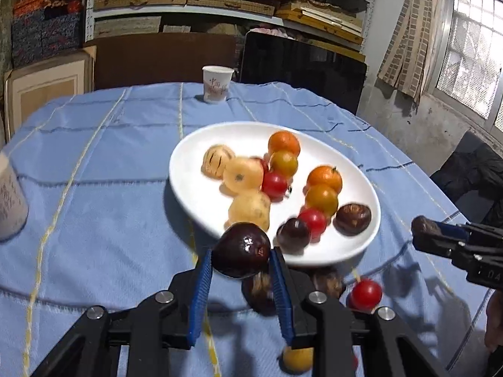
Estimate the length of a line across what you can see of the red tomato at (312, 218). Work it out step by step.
Real size ≈ 3.0 cm
Edges: (306, 208), (322, 233)
Size in the image = sqrt((322 - 306)^2 + (233 - 208)^2) = 30 px
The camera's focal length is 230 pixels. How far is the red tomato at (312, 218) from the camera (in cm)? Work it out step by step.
Depth = focal length * real size / size in the image = 230 * 3.0 / 30 = 23.0 cm
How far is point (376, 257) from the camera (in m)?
0.23
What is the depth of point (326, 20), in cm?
114.3
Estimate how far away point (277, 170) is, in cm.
28.2
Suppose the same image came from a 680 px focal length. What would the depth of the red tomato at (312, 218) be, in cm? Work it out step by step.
Depth = focal length * real size / size in the image = 680 * 3.0 / 30 = 68.0 cm
